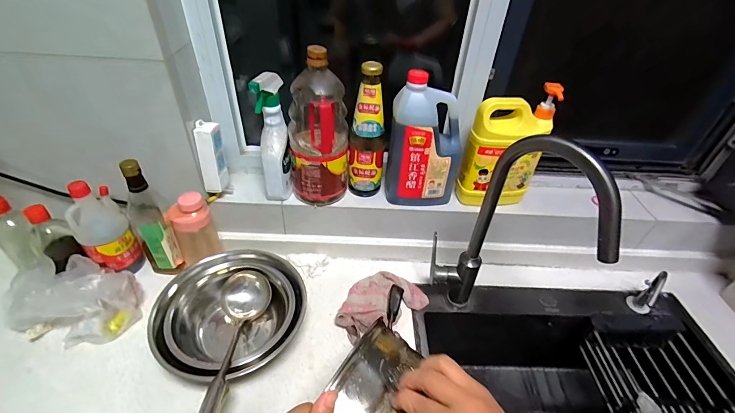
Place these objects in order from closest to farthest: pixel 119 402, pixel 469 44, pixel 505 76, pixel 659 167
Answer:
pixel 119 402
pixel 469 44
pixel 505 76
pixel 659 167

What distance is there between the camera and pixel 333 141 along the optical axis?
64.7 cm

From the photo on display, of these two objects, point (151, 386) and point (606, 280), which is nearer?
point (151, 386)

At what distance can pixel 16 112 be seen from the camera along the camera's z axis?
0.65 m

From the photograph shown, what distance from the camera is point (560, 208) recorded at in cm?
80.6

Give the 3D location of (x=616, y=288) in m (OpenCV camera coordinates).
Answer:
(0.547, 0.179, 0.778)

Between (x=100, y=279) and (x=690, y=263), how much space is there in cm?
113.8

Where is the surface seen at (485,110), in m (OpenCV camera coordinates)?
(0.211, -0.172, 0.631)

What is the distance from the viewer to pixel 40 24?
0.57 m

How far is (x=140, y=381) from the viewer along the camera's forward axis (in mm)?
567

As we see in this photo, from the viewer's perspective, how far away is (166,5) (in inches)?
23.23

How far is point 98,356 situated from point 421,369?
0.56 m

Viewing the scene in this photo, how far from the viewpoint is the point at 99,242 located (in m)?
0.64

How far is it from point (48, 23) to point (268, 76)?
0.35m

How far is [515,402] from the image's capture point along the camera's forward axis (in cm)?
78.6

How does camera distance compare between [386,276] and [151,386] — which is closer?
[151,386]

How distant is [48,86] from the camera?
67.3 cm

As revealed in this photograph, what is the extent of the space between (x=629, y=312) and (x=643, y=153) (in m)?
0.35

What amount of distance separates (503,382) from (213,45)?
3.012ft

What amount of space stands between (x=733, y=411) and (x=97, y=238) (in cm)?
115.2

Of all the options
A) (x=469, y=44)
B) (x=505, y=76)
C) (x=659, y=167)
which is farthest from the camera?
(x=659, y=167)

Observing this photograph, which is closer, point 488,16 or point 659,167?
point 488,16

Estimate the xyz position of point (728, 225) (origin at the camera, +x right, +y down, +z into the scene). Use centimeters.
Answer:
(72.0, 3.7, 70.5)
